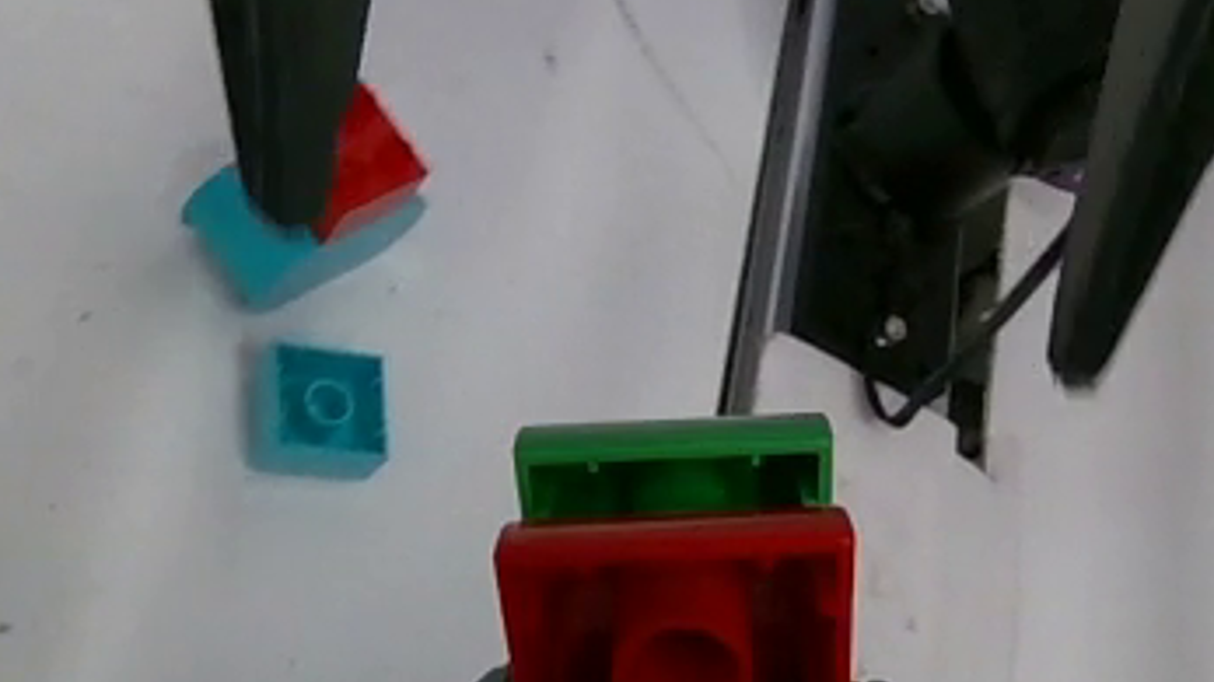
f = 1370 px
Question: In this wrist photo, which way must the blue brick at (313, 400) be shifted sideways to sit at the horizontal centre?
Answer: right

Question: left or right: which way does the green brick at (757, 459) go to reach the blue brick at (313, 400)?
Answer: left

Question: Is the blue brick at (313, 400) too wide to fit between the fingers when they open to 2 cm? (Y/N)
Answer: Y

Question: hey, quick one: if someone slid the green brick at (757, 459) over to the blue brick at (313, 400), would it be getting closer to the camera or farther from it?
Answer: farther

